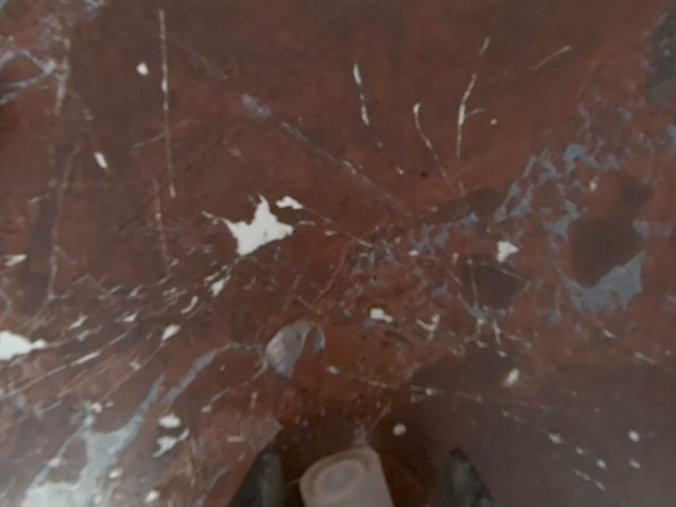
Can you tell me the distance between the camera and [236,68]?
0.323 feet

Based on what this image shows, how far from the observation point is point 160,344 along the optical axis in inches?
3.98

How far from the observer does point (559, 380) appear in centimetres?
10.8

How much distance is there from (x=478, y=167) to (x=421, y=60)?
25 mm

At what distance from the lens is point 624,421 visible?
0.110m

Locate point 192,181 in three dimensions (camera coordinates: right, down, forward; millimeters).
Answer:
(-29, -14, 99)

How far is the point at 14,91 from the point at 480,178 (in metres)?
0.094

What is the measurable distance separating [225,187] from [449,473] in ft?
0.211

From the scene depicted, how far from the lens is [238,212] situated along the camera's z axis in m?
0.100

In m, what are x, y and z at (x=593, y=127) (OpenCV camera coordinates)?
(0.056, -0.026, 0.105)

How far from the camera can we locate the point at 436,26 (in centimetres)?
10.1

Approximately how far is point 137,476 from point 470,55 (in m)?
0.104

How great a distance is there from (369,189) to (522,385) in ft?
0.166

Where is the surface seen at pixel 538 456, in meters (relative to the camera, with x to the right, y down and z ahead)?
(0.043, 0.039, 0.109)

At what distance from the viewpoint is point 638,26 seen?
4.09 inches

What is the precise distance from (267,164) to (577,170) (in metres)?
0.067

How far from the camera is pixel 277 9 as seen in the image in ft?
0.322

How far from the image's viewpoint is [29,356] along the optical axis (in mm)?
99
